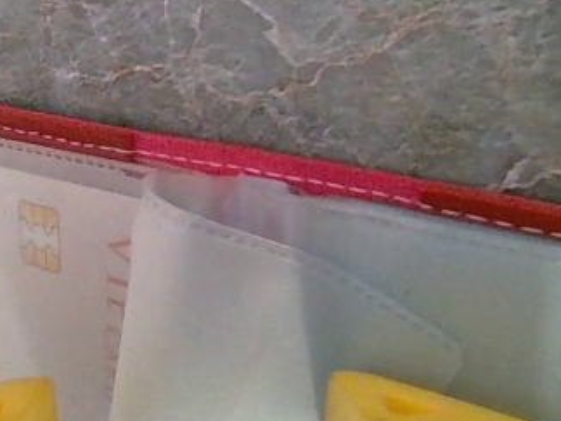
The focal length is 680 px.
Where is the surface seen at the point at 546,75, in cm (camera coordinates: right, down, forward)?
(3.0, -1.5, 8.0)

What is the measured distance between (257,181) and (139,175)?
2.0 cm

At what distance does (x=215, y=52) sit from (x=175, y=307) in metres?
0.038

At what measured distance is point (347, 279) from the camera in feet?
0.306

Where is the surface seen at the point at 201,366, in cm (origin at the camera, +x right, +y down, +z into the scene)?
(-1.2, 2.3, 10.4)

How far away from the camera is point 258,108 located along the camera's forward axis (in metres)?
0.095

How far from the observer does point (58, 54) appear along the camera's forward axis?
10.7cm

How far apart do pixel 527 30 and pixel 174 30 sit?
47mm

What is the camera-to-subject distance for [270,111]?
0.311ft

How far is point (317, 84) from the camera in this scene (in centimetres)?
9.1

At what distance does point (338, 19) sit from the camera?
0.285 feet

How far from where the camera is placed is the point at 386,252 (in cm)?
9.1

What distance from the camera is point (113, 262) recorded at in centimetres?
10.9

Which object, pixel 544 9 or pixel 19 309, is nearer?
pixel 544 9

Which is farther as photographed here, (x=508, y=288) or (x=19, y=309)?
(x=19, y=309)
